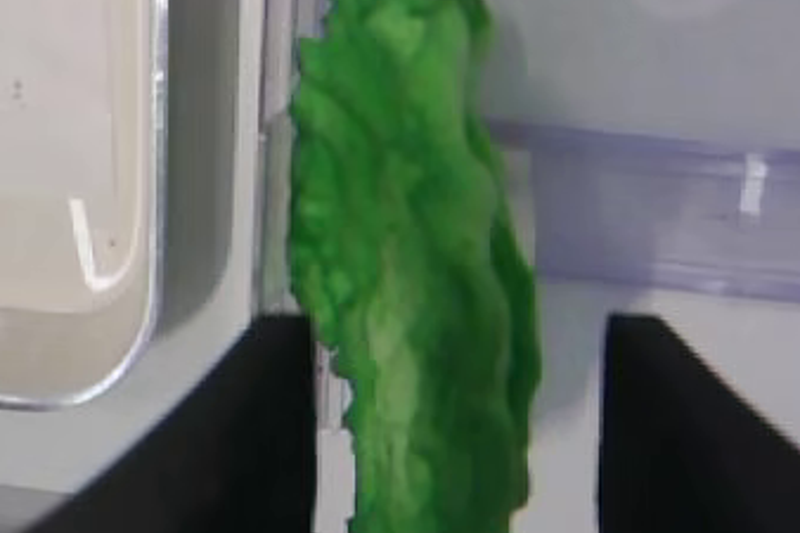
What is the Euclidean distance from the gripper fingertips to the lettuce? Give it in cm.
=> 4.6 cm.
